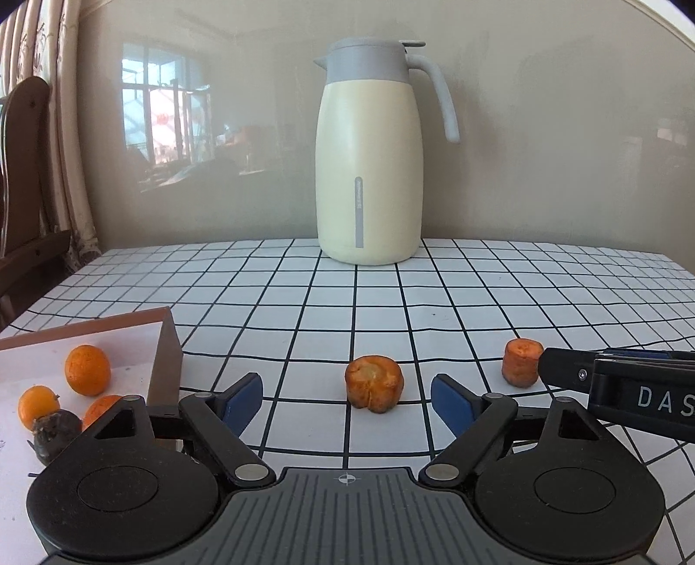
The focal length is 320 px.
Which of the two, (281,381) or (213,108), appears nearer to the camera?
(281,381)

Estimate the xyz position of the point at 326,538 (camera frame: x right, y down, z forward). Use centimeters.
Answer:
(-0.4, 3.9, 4.3)

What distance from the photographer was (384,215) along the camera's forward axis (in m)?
0.347

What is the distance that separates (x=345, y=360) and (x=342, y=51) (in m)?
0.319

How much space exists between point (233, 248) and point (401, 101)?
0.994 feet

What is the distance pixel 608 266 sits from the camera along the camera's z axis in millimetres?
378

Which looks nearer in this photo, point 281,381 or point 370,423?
point 370,423

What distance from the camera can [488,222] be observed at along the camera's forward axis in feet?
1.557

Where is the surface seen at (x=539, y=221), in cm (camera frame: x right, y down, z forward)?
(32.0, -13.1, 46.5)

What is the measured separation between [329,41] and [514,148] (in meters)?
0.323

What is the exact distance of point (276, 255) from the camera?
414 mm

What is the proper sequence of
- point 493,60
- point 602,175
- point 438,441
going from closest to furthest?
point 438,441 < point 493,60 < point 602,175

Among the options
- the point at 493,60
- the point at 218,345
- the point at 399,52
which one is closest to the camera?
the point at 218,345

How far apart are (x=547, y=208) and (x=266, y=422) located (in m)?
0.520

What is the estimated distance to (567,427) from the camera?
0.076 m

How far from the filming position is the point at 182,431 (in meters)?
0.081

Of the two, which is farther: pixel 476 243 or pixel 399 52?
pixel 476 243

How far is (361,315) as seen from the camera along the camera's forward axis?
11.24 inches

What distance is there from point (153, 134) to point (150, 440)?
56.4 centimetres

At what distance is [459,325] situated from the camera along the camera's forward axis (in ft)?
0.881

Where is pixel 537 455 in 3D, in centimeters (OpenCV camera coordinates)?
(4.4, 3.6, 6.0)

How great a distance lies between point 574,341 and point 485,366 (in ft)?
0.331

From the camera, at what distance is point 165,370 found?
17.4cm
